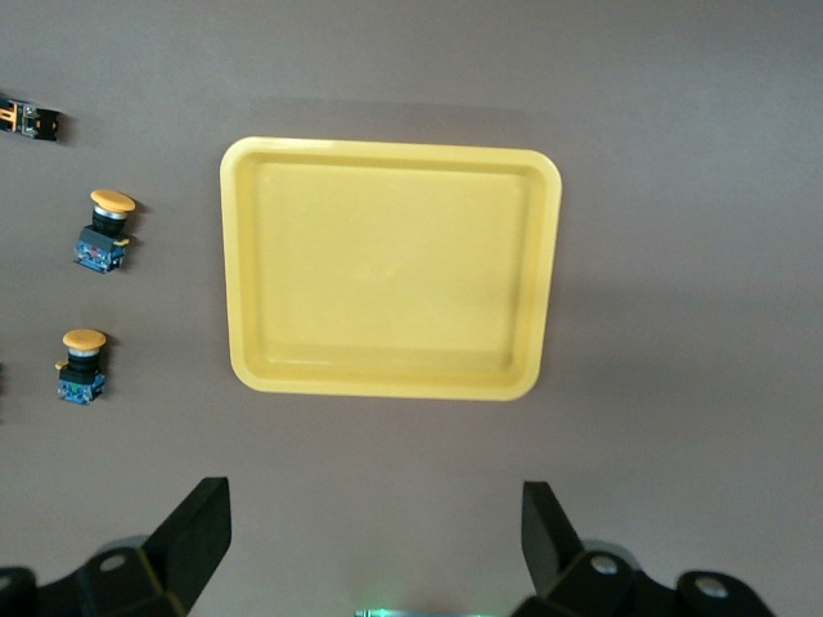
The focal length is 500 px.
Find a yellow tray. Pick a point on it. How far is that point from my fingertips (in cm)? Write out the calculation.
Where the fingertips would meet: at (381, 491), depth ≈ 16.4 cm
Yellow tray: at (390, 264), depth ≈ 53.5 cm
Forward = object depth - fingertip depth = 53.5 - 16.4 = 37.1 cm
Right of the fingertips ≈ -1.5 cm
Down from the fingertips ≈ -10.9 cm
Distance = √(forward² + right² + down²) = √(37.1² + (-1.5)² + (-10.9)²) = 38.7 cm
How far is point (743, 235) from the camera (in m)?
0.529
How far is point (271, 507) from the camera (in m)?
0.616
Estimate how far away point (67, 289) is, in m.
0.538
